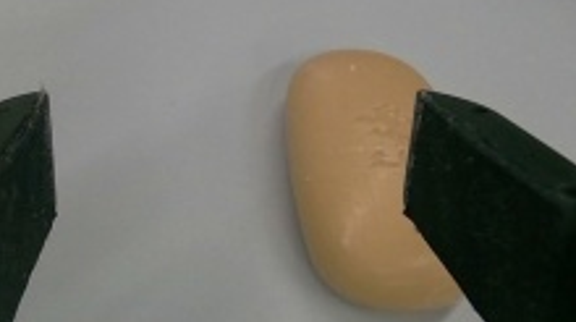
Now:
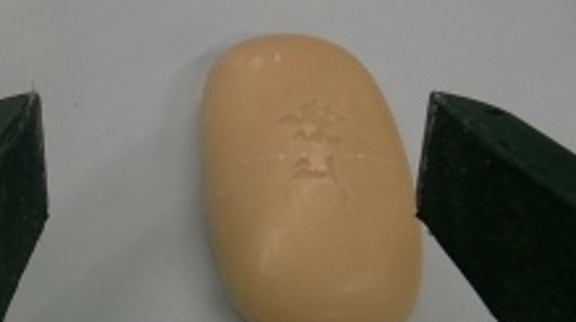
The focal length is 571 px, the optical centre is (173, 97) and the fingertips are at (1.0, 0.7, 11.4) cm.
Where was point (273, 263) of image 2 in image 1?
[356, 236]
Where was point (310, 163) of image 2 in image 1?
[384, 155]
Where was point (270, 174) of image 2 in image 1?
[351, 162]
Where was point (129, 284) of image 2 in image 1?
[225, 254]
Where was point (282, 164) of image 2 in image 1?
[361, 154]
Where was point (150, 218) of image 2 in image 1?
[241, 200]
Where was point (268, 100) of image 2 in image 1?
[345, 103]
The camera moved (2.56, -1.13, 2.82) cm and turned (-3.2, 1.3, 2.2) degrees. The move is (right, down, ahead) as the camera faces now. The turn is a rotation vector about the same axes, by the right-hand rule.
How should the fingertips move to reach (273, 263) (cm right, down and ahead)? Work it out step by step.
Same point in image 1: (356, 236)
Lens distortion: small
With the camera's turn undone = (356, 236) rotated by (3.2, -1.3, -2.2) degrees = (344, 195)
Disparity in x = 344 - 273 = 71 px
Pixels from centre = 344 - 173 = 171 px
Depth = (focal length × move right - pixels from centre × move ahead) / disparity = (571 × 2.56 - 171 × 2.82) / 71 = (1461.76 - 482.22) / 71 = 979.54 / 71 = 13.8 cm
Right of the camera = (x - centre x) × depth / focal length = (273 - 173) × 13.8 / 571 = 2.4 cm
Down from the camera = (y - centre y) × depth / focal length = (263 - 97) × 13.8 / 571 = 4.0 cm
Offset = (right, down, depth) - fingertips = (2.4, 4.0, 13.8) - (1.0, 0.7, 11.4) = (1.4, 3.3, 2.4) cm
If I closed now, would that point be between the fingertips? no
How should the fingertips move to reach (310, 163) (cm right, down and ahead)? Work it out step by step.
Same point in image 1: (384, 155)
Lens distortion: small
With the camera's turn undone = (384, 155) rotated by (3.2, -1.3, -2.2) degrees = (370, 115)
Disparity in x = 370 - 310 = 60 px
Pixels from centre = 370 - 173 = 197 px
Depth = (focal length × move right - pixels from centre × move ahead) / disparity = (571 × 2.56 - 197 × 2.82) / 60 = (1461.76 - 555.54) / 60 = 906.22 / 60 = 15.1 cm
Right of the camera = (x - centre x) × depth / focal length = (310 - 173) × 15.1 / 571 = 3.6 cm
Down from the camera = (y - centre y) × depth / focal length = (163 - 97) × 15.1 / 571 = 1.7 cm
Offset = (right, down, depth) - fingertips = (3.6, 1.7, 15.1) - (1.0, 0.7, 11.4) = (2.6, 1.0, 3.7) cm
If I closed now, would that point be between the fingertips? no
